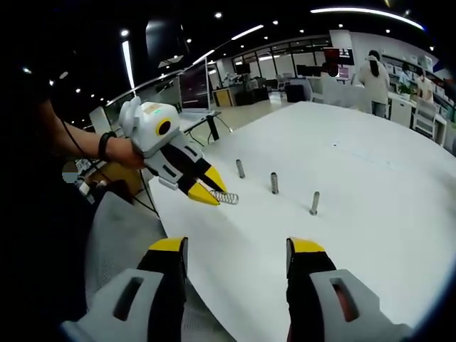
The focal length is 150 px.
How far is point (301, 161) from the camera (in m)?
0.426
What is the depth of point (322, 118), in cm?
66.6
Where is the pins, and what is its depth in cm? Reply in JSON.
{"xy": [273, 182], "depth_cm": 33.2}
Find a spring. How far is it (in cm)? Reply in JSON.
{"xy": [228, 197], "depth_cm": 21.7}
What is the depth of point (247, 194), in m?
0.375
